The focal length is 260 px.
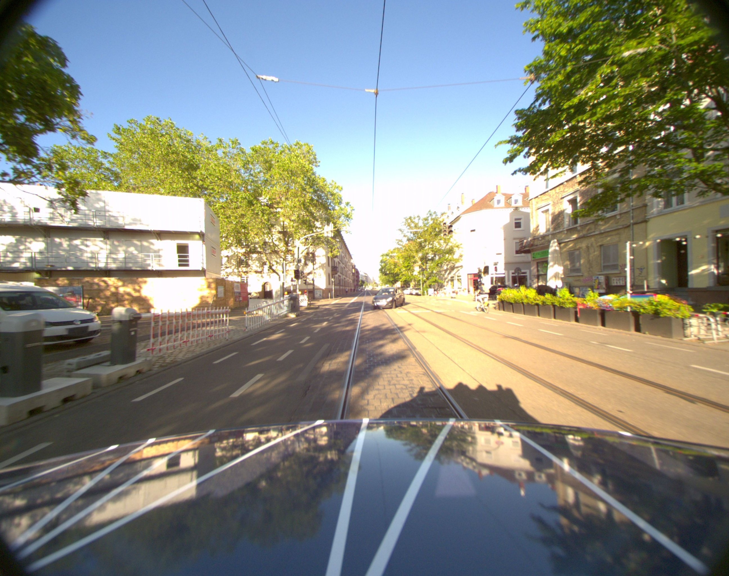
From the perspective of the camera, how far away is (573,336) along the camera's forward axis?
25.6ft

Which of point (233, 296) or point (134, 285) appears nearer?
point (134, 285)

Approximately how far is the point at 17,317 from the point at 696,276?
24111 mm

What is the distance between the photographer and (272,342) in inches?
347

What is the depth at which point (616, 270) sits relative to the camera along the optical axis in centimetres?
1511

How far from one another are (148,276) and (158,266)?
99cm

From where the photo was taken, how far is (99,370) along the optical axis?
16.4 ft

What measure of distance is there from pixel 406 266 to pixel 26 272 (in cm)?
5163

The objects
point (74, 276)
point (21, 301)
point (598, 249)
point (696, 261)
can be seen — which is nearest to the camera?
point (21, 301)

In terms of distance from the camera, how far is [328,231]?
20.1 metres

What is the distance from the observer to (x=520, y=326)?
10036 mm

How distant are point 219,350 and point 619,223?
69.0ft

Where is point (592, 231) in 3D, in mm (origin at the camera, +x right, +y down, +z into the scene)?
(14526, -3807, 16420)

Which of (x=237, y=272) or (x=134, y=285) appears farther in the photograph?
(x=237, y=272)

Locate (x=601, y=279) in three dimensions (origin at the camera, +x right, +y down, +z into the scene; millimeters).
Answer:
(14341, -706, 15594)

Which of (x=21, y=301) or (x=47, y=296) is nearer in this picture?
(x=21, y=301)

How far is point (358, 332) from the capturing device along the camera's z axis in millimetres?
9905

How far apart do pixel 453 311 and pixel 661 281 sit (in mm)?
10076

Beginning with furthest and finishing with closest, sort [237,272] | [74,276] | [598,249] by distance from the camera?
1. [237,272]
2. [74,276]
3. [598,249]

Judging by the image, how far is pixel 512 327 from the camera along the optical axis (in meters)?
9.70

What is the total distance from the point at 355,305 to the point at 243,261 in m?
26.0

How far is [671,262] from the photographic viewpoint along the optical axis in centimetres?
1291

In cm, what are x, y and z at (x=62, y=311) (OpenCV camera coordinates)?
(-910, 62, 768)
